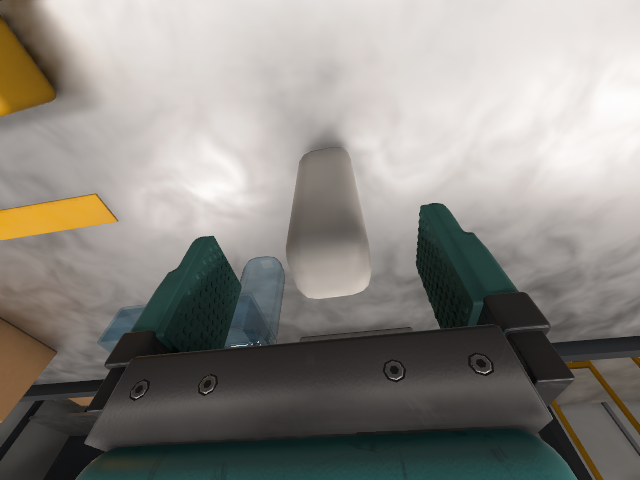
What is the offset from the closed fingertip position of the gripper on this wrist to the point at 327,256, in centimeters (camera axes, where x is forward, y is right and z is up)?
(1.2, 0.4, -0.4)

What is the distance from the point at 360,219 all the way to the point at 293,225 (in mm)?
41

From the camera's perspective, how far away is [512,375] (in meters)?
0.05

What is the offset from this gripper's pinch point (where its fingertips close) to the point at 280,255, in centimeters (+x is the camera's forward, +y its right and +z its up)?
(21.5, -5.2, -1.5)

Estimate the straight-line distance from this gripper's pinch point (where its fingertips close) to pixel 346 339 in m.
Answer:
0.07

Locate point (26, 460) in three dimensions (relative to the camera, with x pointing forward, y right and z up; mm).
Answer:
(2659, -2955, -2220)

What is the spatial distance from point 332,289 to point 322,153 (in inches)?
5.17

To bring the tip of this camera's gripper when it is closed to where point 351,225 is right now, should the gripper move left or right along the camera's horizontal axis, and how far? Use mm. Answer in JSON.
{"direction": "right", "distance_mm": 18}

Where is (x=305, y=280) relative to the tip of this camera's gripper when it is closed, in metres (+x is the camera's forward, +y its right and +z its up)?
(0.023, -0.008, -0.018)

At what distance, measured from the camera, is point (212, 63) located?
0.21 meters

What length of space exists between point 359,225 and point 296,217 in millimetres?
41

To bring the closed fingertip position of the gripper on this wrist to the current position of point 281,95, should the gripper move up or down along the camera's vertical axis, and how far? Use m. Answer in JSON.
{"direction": "up", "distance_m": 0.129}

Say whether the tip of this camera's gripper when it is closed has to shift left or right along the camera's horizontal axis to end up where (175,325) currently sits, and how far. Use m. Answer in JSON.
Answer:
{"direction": "left", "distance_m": 0.050}

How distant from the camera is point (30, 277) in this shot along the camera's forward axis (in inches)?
14.79

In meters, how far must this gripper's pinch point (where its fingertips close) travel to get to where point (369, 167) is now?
0.17

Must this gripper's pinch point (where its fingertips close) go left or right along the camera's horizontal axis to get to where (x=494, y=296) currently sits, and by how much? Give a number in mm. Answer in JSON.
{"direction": "right", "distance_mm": 48}

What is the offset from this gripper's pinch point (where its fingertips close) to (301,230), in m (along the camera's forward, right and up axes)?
(0.022, -0.011, 0.011)

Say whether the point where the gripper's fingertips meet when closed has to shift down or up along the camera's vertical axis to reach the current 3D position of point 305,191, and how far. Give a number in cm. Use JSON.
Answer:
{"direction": "up", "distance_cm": 4.0}

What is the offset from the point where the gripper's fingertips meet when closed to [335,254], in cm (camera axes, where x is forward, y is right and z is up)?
(1.1, 0.9, -0.2)

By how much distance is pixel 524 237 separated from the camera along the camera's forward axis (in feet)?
1.07
